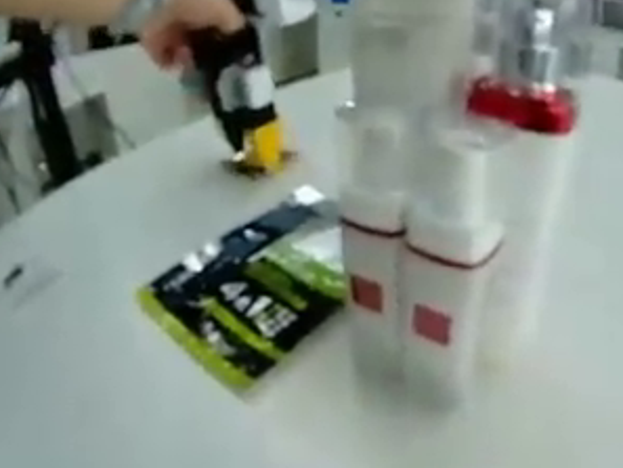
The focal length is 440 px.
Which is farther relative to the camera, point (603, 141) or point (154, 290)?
point (603, 141)

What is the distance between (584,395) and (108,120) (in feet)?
6.62

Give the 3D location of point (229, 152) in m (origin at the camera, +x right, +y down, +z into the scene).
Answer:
(-0.092, -0.091, 0.479)

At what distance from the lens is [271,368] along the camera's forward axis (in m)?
0.21

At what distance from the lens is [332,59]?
9.114 feet

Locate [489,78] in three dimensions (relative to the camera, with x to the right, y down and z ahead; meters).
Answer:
(0.057, -0.055, 0.136)

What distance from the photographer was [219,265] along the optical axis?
28.7 cm

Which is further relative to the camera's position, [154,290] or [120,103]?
[120,103]

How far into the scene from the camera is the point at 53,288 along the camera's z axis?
30.4 centimetres

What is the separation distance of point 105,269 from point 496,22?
0.987 feet

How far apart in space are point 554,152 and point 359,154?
0.07m

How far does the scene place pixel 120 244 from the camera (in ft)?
1.12

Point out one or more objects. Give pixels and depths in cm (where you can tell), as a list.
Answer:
- tall white bottle (416, 7): 14.4 cm
- clear red-collared bottle (525, 112)
- sachets (252, 301): 25.3 cm

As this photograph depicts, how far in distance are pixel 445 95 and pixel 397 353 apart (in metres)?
0.11

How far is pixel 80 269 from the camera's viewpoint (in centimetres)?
31.9

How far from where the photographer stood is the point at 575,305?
8.79 inches

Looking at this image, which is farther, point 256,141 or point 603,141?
point 603,141

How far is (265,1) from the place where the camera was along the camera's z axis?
32.2cm
